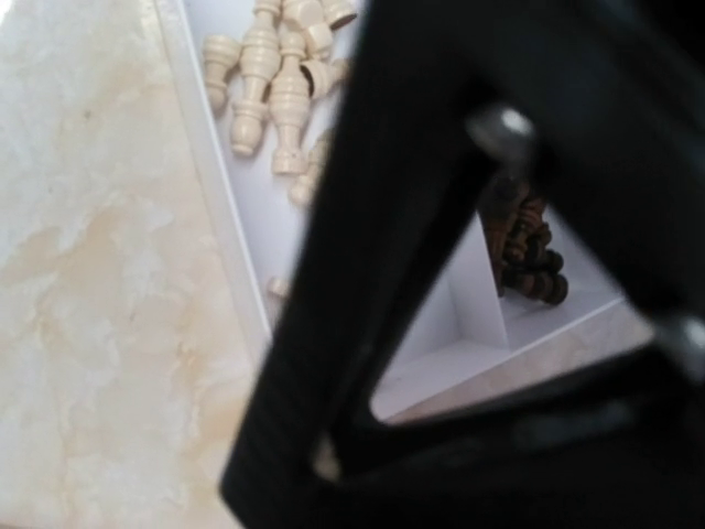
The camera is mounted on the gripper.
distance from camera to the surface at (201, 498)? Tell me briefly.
216 millimetres from the camera.

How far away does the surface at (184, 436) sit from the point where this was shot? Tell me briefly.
214 millimetres.

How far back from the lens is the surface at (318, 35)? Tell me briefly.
Looks like 221 millimetres.

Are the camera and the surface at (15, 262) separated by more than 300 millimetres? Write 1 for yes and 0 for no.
0

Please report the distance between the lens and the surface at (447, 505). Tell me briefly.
Roughly 61 millimetres.

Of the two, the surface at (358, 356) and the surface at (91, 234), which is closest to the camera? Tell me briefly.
The closer one is the surface at (358, 356).

